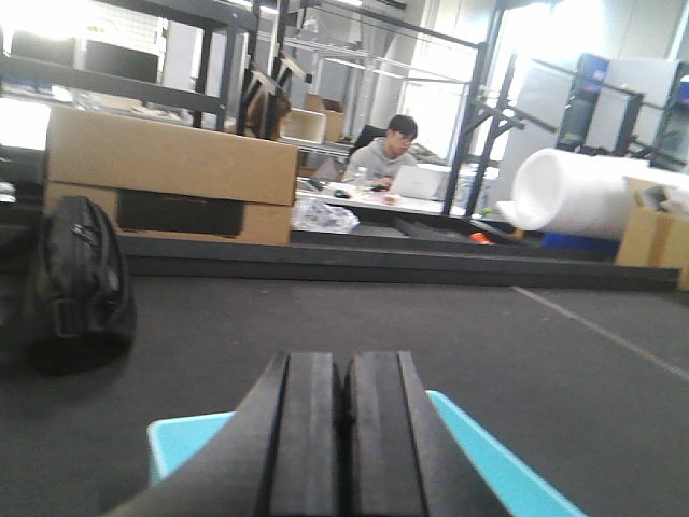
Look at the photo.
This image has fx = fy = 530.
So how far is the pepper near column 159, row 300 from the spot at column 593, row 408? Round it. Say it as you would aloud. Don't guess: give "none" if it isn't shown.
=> none
